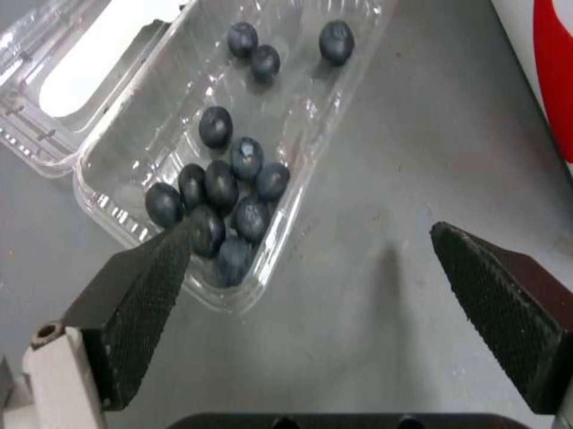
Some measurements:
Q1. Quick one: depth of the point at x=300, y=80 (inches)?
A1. about 7.2 inches

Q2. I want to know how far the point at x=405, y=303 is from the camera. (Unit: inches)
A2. about 5.4 inches

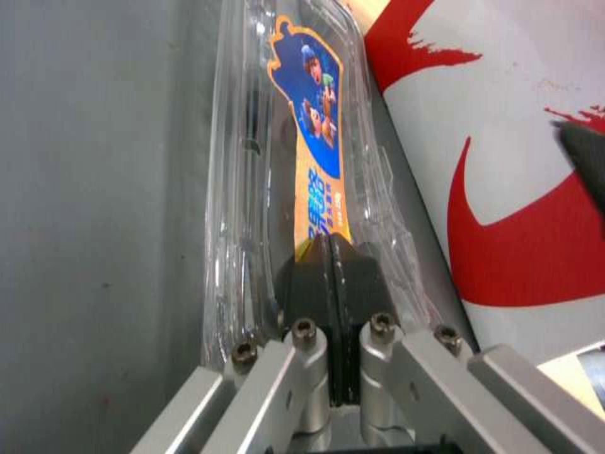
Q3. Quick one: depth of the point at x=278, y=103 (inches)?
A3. about 6.3 inches

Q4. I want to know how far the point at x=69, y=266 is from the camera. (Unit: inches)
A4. about 3.6 inches

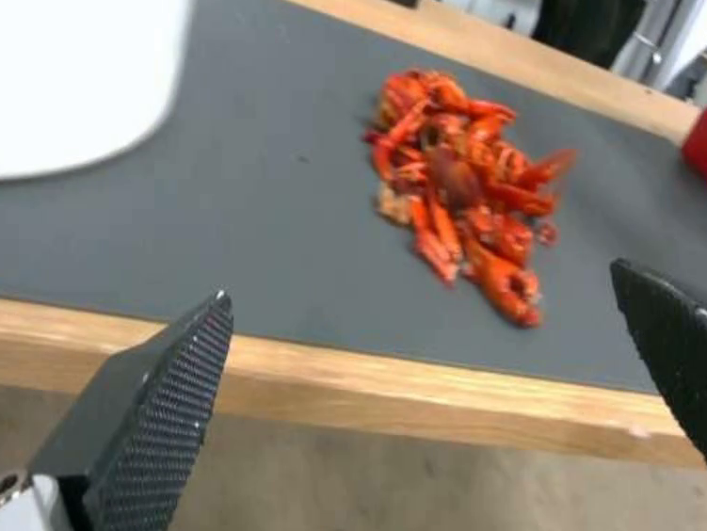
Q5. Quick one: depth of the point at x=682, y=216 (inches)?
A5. about 17.6 inches

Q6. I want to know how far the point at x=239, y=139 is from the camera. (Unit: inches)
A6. about 11.4 inches

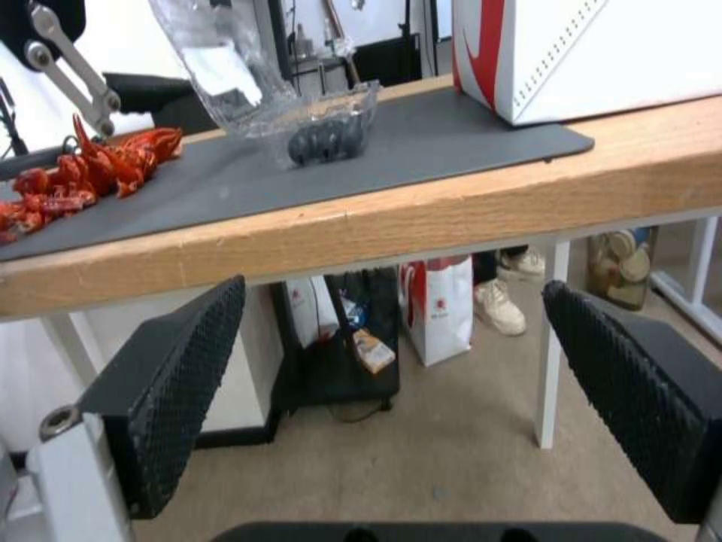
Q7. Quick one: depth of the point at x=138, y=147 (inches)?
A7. about 15.4 inches

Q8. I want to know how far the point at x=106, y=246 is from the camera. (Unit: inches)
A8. about 8.9 inches

